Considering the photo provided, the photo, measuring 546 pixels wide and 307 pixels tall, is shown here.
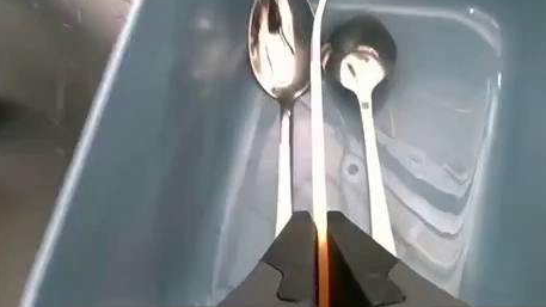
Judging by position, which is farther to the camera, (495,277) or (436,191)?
(436,191)

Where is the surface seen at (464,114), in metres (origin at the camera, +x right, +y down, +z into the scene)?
(0.086, -0.018, 0.173)

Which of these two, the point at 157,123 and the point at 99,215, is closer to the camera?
the point at 99,215

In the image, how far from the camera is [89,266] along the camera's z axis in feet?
0.380

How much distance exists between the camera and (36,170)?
216mm

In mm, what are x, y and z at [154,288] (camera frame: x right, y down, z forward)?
(-45, 52, 146)

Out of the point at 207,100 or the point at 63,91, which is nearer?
the point at 207,100

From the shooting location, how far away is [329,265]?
0.086m

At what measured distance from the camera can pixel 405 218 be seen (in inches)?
6.48

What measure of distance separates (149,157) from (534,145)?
13.9 cm

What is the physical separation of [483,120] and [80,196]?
0.531ft

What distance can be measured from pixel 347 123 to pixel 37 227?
170 millimetres

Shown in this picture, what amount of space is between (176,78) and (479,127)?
131mm

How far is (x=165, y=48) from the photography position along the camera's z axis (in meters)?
0.138

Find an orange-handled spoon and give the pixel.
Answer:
[318, 112]

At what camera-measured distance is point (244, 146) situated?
0.187 meters

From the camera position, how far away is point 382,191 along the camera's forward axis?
169mm

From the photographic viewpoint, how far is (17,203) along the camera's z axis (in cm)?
21.2
